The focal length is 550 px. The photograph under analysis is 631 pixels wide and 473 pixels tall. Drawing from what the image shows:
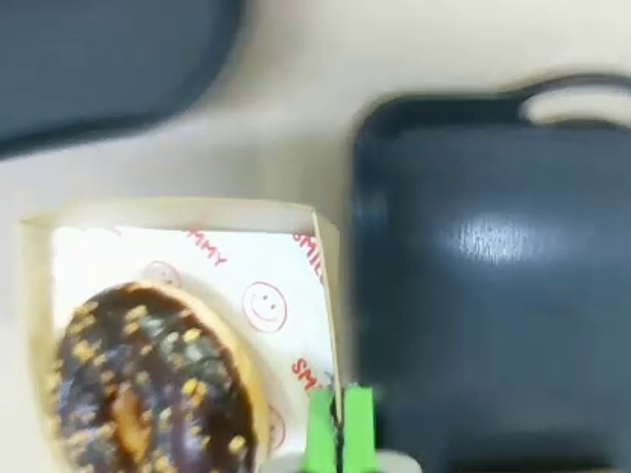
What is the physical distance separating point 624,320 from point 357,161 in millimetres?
195

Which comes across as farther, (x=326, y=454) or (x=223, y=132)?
(x=223, y=132)

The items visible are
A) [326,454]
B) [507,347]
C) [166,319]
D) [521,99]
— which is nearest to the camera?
[326,454]

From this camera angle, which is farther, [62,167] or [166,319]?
[62,167]

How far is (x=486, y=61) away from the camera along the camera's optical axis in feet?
0.995

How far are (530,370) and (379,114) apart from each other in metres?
0.181

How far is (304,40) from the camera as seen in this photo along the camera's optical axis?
12.47 inches

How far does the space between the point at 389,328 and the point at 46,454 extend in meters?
0.298

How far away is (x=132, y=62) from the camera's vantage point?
0.325 metres

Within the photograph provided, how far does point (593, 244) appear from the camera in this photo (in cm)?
30.4

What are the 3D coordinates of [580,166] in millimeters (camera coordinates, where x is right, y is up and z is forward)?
(157, 44, 300)

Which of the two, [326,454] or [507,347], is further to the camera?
[507,347]

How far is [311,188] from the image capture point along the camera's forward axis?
1.076ft

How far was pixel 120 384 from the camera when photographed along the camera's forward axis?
163 millimetres

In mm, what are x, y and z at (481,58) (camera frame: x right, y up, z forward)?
(97, 106, 303)

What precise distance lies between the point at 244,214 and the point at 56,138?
0.771 ft

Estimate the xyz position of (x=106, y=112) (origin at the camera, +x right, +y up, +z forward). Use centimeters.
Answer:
(-13.4, 8.0, 33.1)

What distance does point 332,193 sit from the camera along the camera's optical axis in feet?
1.071

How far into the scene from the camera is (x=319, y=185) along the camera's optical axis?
0.327 metres

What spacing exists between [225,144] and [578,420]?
0.944ft

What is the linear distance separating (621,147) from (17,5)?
0.415 m

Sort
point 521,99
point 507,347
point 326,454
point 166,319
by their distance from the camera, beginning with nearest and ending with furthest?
1. point 326,454
2. point 166,319
3. point 521,99
4. point 507,347

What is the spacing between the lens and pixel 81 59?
12.96 inches
